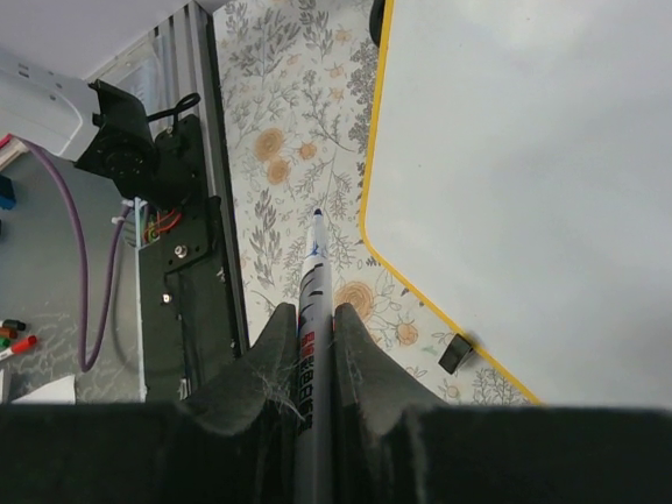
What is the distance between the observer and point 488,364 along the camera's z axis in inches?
14.77

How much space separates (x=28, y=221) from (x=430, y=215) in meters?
0.665

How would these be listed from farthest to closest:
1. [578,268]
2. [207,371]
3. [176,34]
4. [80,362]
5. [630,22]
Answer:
[176,34]
[80,362]
[207,371]
[578,268]
[630,22]

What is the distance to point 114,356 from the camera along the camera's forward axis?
56.4cm

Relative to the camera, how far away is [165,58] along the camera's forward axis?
2.292 ft

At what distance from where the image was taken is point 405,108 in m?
0.313

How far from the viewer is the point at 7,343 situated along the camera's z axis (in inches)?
26.16

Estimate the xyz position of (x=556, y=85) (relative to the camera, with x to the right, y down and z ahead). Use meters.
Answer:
(0.102, -0.077, 0.236)

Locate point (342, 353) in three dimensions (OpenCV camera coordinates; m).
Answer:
(0.001, 0.020, 0.102)

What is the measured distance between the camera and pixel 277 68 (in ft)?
1.919

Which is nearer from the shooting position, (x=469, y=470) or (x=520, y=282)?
(x=469, y=470)

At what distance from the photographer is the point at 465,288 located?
355 millimetres

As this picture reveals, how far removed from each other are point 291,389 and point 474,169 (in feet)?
0.746

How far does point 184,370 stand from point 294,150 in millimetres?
254

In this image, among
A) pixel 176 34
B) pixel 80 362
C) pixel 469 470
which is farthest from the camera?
pixel 176 34

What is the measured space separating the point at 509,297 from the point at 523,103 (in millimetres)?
130

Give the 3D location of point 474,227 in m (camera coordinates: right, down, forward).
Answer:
(0.087, -0.015, 0.322)

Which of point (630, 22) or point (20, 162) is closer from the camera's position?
point (630, 22)

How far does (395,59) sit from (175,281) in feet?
1.186

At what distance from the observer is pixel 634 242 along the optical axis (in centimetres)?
24.6

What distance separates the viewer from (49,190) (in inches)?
29.29

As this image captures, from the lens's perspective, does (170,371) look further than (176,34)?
No

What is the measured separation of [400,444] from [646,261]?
24.8 centimetres
